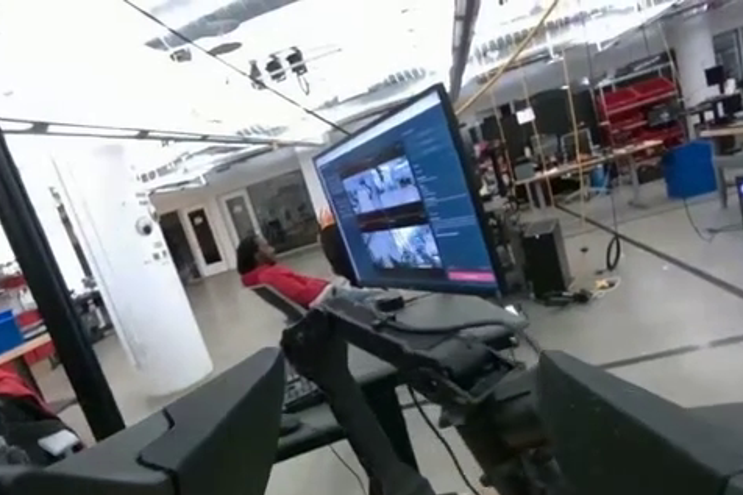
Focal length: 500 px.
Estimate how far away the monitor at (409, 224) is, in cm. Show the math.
Physical size ≈ 41.2 cm
Endpoints: (378, 120), (429, 289)
Size in the image = √((429 - 378)² + (289 - 120)²) = 177 px
Depth = focal length · physical size / size in the image = 500 · 41.2 / 177 = 116.4 cm
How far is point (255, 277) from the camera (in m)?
3.457
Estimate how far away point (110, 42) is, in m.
3.590
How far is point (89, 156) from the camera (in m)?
4.046
